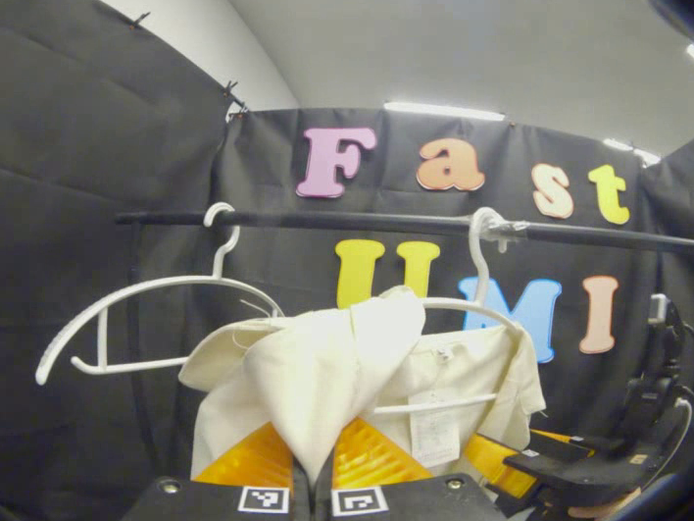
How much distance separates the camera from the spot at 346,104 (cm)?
305.9 cm
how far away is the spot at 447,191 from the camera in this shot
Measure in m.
1.036 m
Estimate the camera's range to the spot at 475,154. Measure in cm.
104.4 cm
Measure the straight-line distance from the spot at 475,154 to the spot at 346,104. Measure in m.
2.552 m
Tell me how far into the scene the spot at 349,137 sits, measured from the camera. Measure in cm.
119.4 cm
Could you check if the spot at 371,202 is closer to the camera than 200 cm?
Yes
